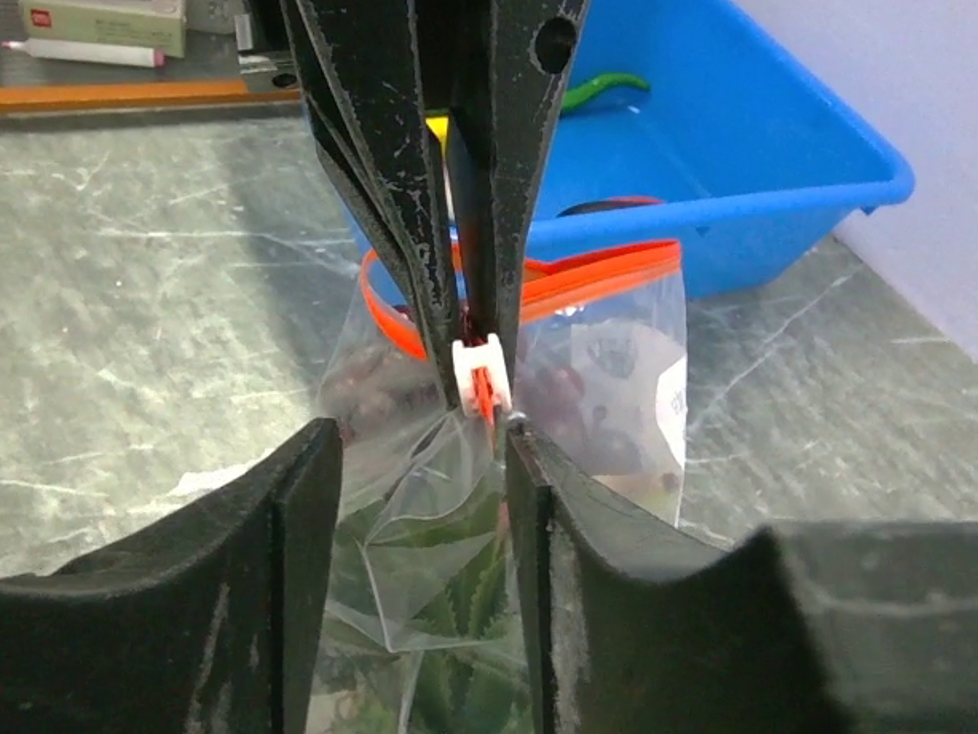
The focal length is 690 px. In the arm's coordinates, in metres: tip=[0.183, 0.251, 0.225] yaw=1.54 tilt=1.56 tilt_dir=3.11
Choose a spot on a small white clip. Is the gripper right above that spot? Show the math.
Small white clip: pixel (481, 356)
Going straight down, the gripper lands at: (330, 689)
Gap right in the picture: about 0.010 m
Gap up in the picture: about 0.014 m
Picture right, in the arm's axes = (cos(yaw), sin(yaw)) = (cos(1.54), sin(1.54)) = (0.031, 1.000)
Picture up, in the arm's axes = (-sin(yaw), cos(yaw)) = (-1.000, 0.031)
Move = gap right * picture right + gap up * picture up = 0.010 * (0.031, 1.000) + 0.014 * (-1.000, 0.031) = (-0.014, 0.010) m
Goal = tip + move = (0.183, 0.251) + (-0.014, 0.010) = (0.169, 0.261) m
Length of the move = sqrt((-0.014)^2 + 0.010^2) = 0.017 m
Lined up (within 0.02 m)? 0.017 < 0.02, so yes
